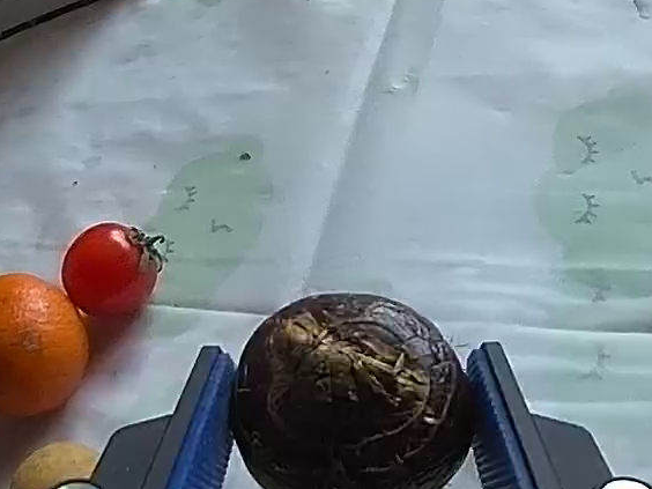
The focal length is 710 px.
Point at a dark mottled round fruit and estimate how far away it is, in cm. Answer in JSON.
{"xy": [354, 402], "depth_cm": 10.5}
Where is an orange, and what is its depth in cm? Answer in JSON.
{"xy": [20, 335], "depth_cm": 16.4}
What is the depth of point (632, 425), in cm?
13.8
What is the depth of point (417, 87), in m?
0.232
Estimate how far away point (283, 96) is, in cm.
24.6
